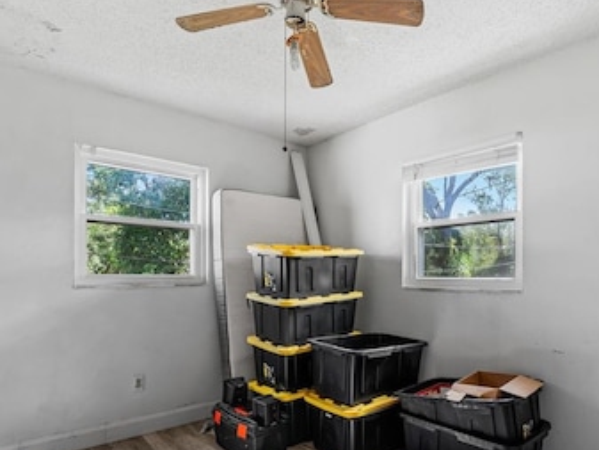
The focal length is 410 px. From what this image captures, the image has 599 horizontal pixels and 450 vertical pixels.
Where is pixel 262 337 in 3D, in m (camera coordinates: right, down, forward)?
(-0.25, 0.86, 3.03)

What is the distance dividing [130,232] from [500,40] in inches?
110

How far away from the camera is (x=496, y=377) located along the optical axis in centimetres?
228

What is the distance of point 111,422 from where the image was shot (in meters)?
2.92

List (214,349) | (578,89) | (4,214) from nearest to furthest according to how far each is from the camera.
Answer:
(578,89), (4,214), (214,349)

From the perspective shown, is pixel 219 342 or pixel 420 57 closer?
pixel 420 57

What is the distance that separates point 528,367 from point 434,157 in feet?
5.12

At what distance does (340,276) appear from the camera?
3.04 metres

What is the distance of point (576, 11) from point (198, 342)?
10.6 feet

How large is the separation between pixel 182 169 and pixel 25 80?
107 centimetres

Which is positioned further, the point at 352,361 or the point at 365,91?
the point at 365,91

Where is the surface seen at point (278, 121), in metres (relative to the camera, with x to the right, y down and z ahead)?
(-0.14, -0.82, 3.67)

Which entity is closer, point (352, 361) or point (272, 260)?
point (352, 361)

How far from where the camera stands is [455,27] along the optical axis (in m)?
2.25

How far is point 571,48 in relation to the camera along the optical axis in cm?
232

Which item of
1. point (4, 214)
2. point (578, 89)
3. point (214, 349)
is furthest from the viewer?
point (214, 349)

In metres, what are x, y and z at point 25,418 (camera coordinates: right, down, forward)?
(-1.71, 1.26, 2.66)

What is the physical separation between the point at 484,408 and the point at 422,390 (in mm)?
578

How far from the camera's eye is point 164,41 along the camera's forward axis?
8.38 ft

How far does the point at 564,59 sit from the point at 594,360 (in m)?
1.68

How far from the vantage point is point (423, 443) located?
2.21 meters

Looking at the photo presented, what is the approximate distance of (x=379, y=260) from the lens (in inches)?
131

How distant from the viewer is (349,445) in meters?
2.35
